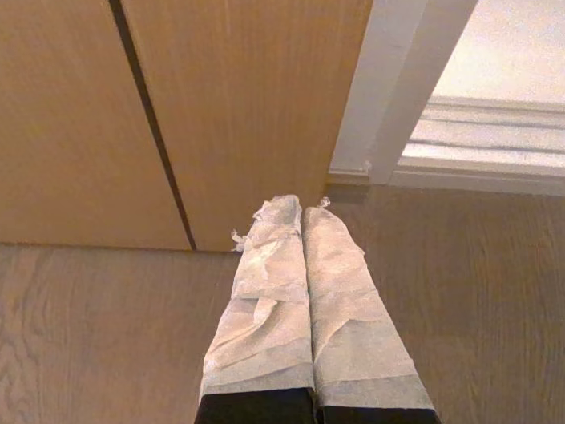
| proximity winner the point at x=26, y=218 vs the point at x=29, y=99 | the point at x=29, y=99 |
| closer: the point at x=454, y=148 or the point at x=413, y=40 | the point at x=413, y=40 |
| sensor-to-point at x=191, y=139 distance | 47.9cm |
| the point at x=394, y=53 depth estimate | 54.7cm |
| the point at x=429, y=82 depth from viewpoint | 60.3cm |
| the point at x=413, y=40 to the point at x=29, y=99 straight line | 36.6cm |
